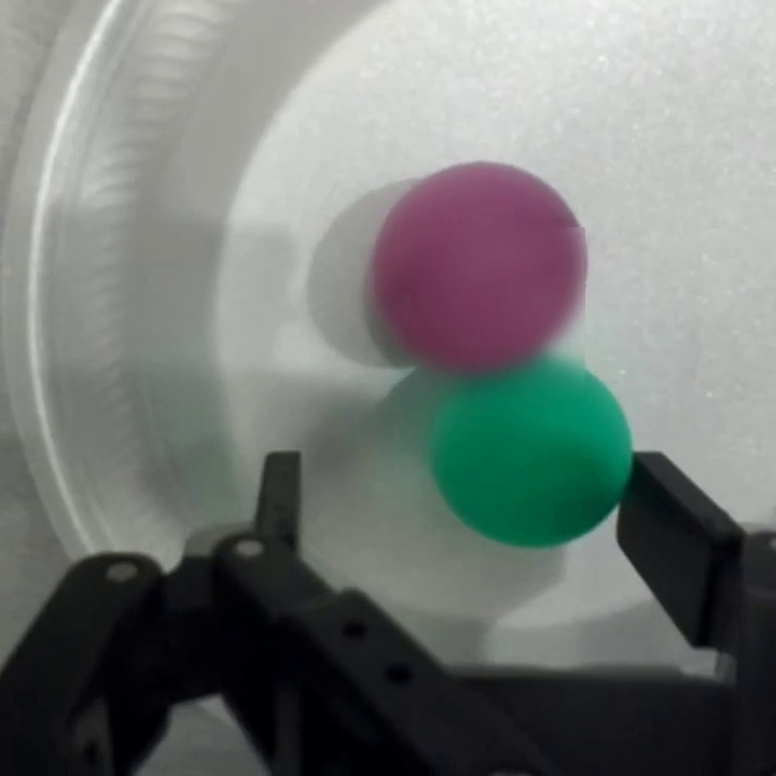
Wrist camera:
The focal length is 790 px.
- width of the green ball seen at (534, 463) (cm): 3.9
- the pink ball seen at (480, 264) depth from viewpoint (cm): 13.9
- measured distance the pink ball seen at (480, 264) to the green ball seen at (534, 463) (cm): 4.1
